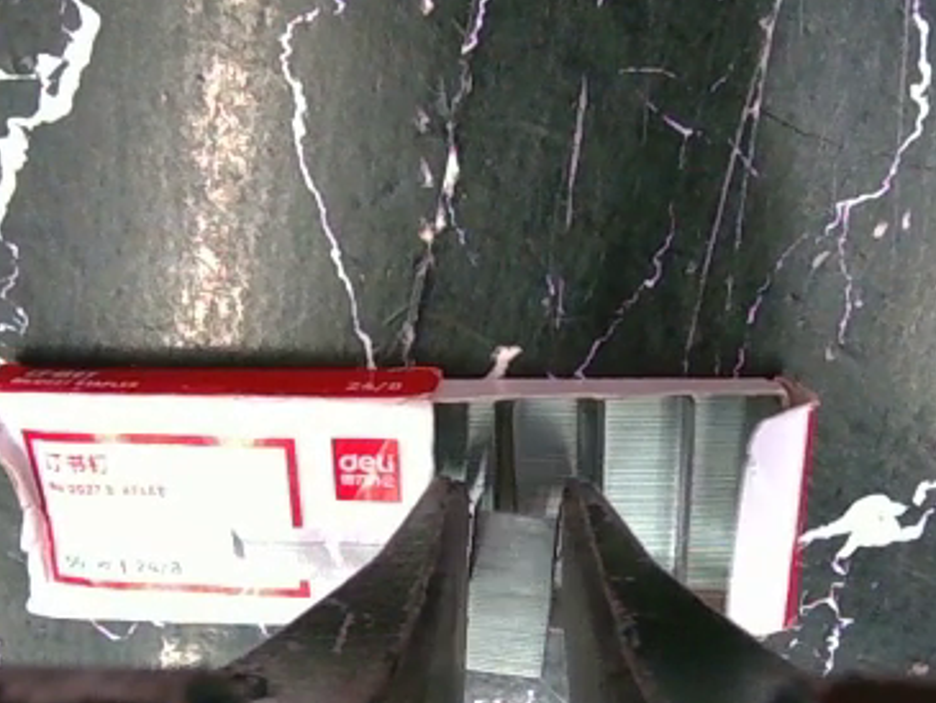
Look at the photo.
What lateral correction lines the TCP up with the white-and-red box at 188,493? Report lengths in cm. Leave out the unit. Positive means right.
-4.9
